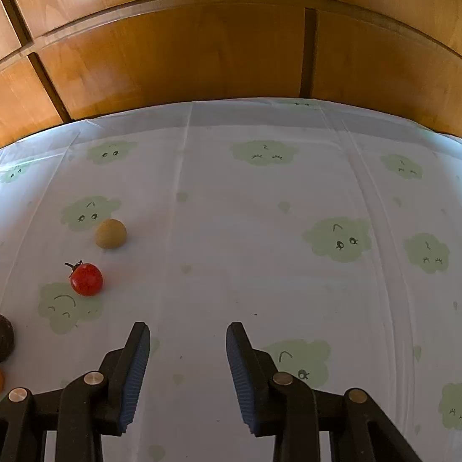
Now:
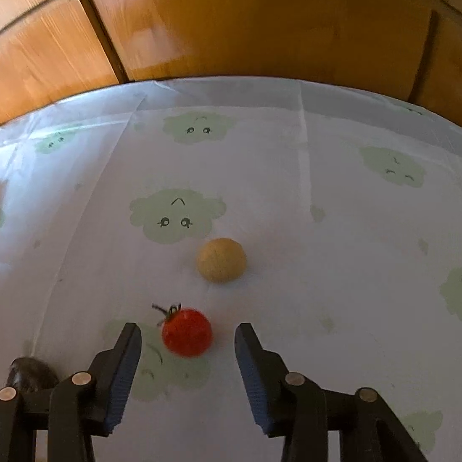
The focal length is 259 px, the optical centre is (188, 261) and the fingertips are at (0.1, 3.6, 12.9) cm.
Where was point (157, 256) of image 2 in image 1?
[75, 240]
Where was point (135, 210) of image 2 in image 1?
[64, 214]
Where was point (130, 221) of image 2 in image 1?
[61, 221]
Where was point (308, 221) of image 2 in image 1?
[175, 203]
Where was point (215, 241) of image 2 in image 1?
[103, 222]
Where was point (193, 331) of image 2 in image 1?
[90, 278]
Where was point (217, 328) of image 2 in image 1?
[107, 277]
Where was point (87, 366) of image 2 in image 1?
[29, 319]
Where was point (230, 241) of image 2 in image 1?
[114, 220]
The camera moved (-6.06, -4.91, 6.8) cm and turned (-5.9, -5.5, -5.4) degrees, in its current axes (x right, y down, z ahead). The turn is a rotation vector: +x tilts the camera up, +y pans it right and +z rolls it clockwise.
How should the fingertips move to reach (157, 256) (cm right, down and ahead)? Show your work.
In image 1: (75, 240)
Lens distortion: too large to triangulate
Depth by eye ≈ 16.3 cm
Right of the camera = (x − centre x) × depth ÷ focal length = (157 − 188) × 16.3 ÷ 259 = -2.0 cm
Down from the camera = (y − centre y) × depth ÷ focal length = (256 − 261) × 16.3 ÷ 259 = -0.3 cm
Offset = (right, down, depth) − fingertips = (-2.0, -0.3, 16.3) − (0.1, 3.6, 12.9) = (-2.1, -3.9, 3.4) cm
Would closing now pinch that exact spot? no
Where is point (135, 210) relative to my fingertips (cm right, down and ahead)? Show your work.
In image 1: (64, 214)
Lens distortion: too large to triangulate
Depth by eye ≈ 18.0 cm
Right of the camera = (x − centre x) × depth ÷ focal length = (135 − 188) × 18.0 ÷ 259 = -3.7 cm
Down from the camera = (y − centre y) × depth ÷ focal length = (210 − 261) × 18.0 ÷ 259 = -3.5 cm
Offset = (right, down, depth) − fingertips = (-3.7, -3.5, 18.0) − (0.1, 3.6, 12.9) = (-3.8, -7.1, 5.1) cm
Would closing now pinch that exact spot? no
